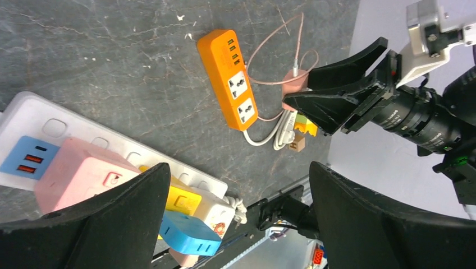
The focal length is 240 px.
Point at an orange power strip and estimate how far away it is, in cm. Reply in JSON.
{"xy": [219, 47], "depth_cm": 32.6}
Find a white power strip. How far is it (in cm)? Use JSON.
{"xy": [33, 117], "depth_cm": 20.2}
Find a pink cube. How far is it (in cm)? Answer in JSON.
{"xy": [88, 169], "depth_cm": 18.9}
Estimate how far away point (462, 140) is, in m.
0.276
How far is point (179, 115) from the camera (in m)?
0.345
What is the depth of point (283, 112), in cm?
53.4
